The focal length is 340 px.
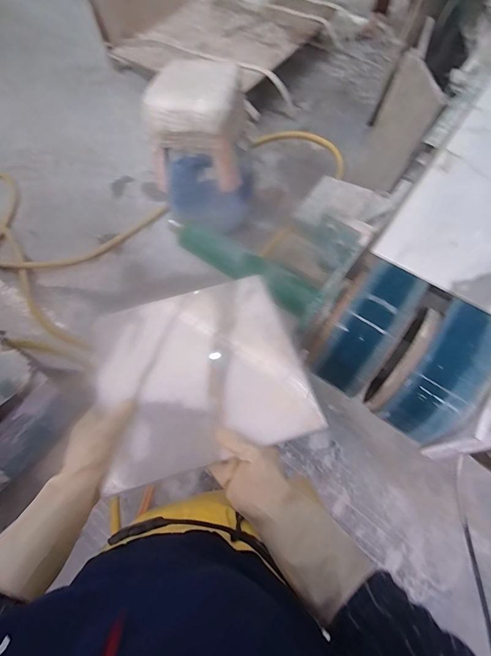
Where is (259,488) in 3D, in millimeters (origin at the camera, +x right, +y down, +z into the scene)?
(17, 198, 424)

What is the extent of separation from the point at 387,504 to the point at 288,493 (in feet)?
3.249

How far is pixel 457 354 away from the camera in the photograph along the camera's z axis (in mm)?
649

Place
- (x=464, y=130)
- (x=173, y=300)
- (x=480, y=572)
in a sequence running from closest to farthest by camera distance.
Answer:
(x=173, y=300) → (x=464, y=130) → (x=480, y=572)

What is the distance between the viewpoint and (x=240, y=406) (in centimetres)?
48.5

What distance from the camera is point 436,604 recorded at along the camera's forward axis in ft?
3.490

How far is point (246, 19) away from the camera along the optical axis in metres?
2.084

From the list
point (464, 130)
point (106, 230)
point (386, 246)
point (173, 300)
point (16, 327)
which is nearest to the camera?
point (173, 300)

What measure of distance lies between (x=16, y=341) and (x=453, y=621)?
1.883 m

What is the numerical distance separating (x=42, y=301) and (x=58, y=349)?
0.230 m

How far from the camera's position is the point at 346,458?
1.246 metres

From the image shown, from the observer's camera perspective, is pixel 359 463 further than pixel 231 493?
Yes

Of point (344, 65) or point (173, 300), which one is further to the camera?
point (344, 65)

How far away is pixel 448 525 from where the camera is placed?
46.25 inches

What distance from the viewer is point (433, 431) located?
66.9 cm

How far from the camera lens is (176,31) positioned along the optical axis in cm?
201.3

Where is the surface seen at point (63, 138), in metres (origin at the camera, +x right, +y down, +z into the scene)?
(-1.134, -1.176, 2.137)

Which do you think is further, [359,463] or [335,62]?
[335,62]

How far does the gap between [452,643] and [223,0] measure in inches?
118.05

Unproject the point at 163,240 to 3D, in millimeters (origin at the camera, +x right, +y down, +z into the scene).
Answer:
(-398, -425, 1673)

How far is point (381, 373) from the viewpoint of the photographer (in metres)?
0.718

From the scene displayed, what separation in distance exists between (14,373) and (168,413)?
813 millimetres

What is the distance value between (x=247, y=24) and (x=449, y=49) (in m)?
1.251
